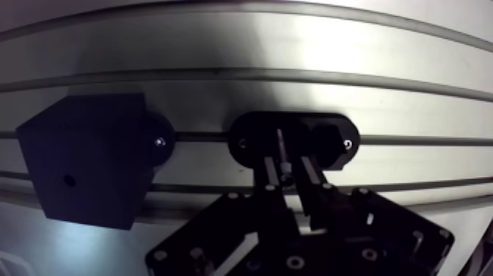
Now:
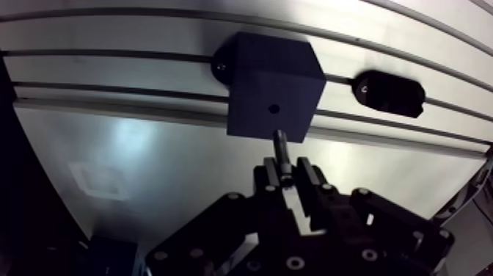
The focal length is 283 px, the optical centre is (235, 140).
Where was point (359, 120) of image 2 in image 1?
hidden
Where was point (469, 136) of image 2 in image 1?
[464, 179]
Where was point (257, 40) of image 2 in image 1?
[74, 100]
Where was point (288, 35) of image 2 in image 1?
[114, 88]
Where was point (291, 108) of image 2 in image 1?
[86, 178]
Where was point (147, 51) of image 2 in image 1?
[10, 132]
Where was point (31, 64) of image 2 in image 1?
out of view
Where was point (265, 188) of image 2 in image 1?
on the gripper
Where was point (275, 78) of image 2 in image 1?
[52, 138]
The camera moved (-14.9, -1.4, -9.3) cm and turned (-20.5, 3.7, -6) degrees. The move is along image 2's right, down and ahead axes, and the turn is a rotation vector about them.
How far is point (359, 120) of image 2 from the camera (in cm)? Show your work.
Match in image 1: hidden, so can't triangulate
Estimated depth ≈ 33.9 cm
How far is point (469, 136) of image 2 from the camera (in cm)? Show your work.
Match in image 1: (464, 179)
Lens distortion: too large to triangulate
Estimated depth ≈ 34.8 cm
